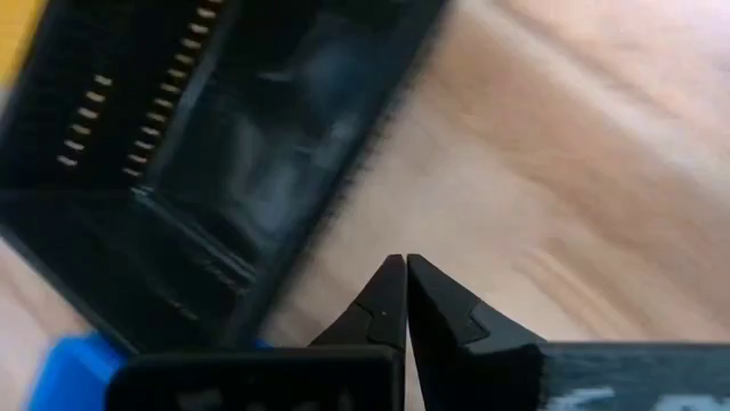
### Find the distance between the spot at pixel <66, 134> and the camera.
Approx. 16.2cm

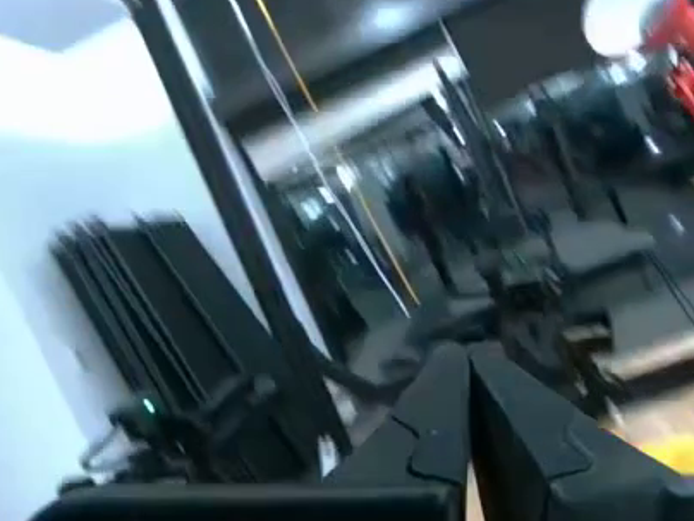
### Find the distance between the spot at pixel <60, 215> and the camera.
Approx. 300.9cm

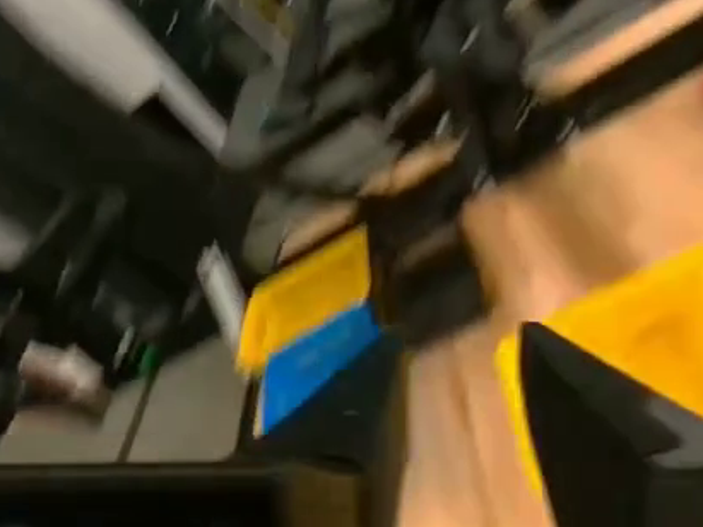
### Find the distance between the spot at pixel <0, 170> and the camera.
Approx. 256.7cm

